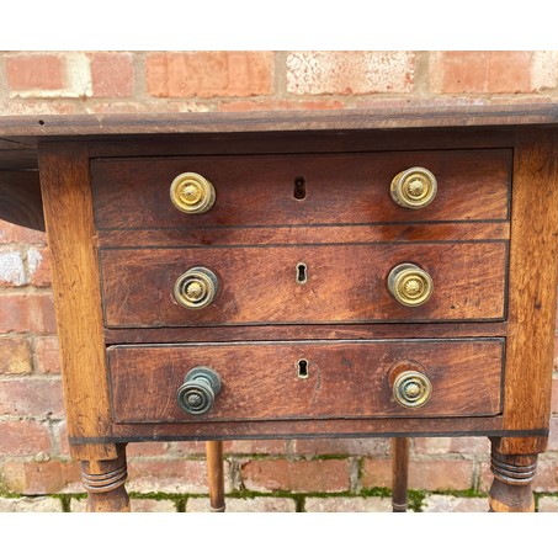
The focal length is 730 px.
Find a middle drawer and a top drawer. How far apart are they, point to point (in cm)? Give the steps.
Middle drawer: at (304, 285), depth ≈ 71.4 cm
Top drawer: at (302, 190), depth ≈ 70.7 cm
Difference in the image plane ≈ 9.2 cm
Depth difference = 71.4 - 70.7 = 0.7 cm
Total distance = √(difference in the image plane² + depth difference²) = √(9.2² + 0.7²) = 9.2 cm
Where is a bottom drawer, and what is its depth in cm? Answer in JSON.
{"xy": [307, 380], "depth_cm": 73.0}
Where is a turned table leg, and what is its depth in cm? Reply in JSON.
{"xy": [216, 474], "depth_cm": 106.3}
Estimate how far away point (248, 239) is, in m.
0.706
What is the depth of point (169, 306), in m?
0.719
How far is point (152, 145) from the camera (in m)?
0.698
